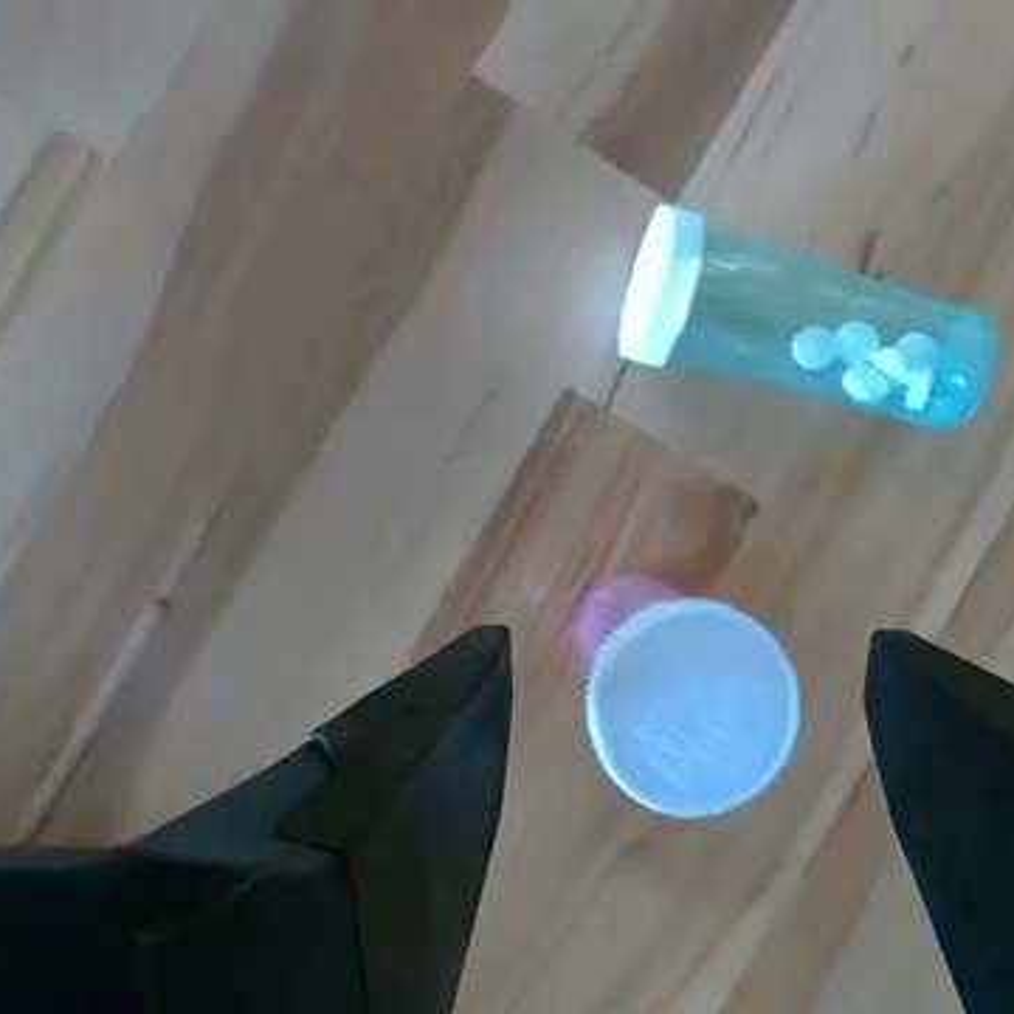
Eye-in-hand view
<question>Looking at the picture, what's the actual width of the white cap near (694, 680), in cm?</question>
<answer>about 2.8 centimeters</answer>
